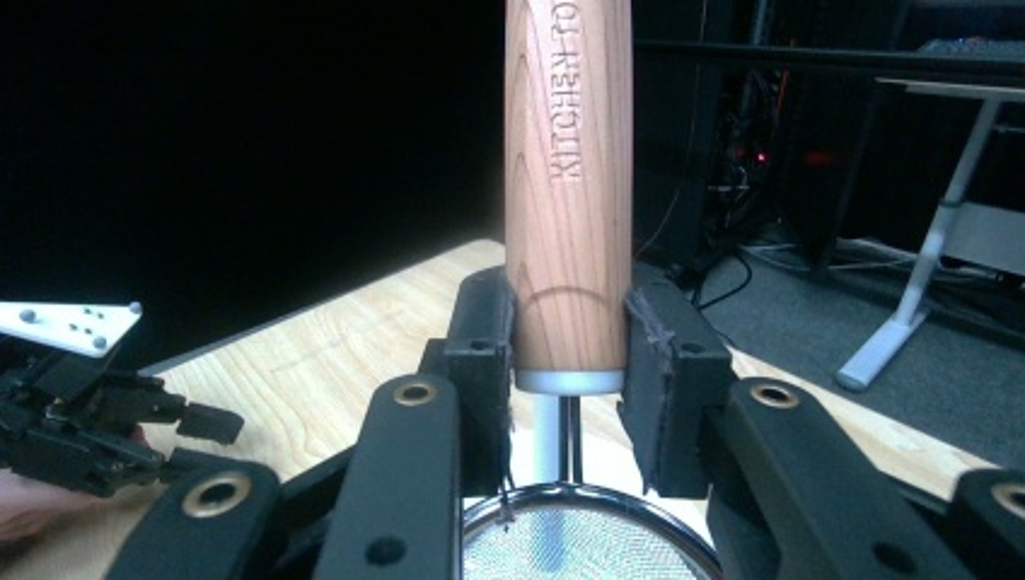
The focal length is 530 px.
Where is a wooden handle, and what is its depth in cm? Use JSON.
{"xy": [566, 35], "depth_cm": 9.4}
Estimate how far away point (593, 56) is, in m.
0.095
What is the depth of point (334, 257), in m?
1.246
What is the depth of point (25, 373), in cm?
30.0
